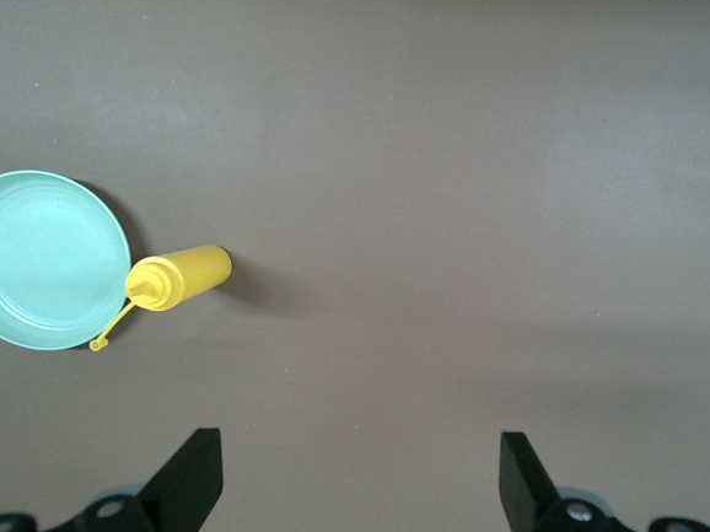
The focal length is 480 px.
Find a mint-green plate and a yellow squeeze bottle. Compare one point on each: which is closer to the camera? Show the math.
Mint-green plate: pixel (64, 245), depth ≈ 53.5 cm
Yellow squeeze bottle: pixel (165, 279), depth ≈ 40.4 cm
Depths: 40.4 < 53.5
Closer to the camera: yellow squeeze bottle
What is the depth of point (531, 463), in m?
0.126
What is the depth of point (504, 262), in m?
0.543
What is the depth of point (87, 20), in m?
0.506
